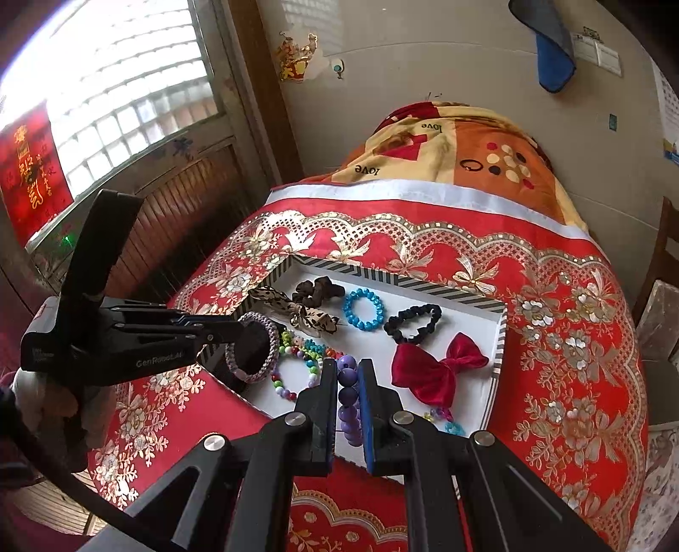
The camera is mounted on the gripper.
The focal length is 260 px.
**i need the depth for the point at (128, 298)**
480 millimetres

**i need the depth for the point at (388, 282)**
352 millimetres

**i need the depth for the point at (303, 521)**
183 millimetres

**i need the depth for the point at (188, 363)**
131 millimetres

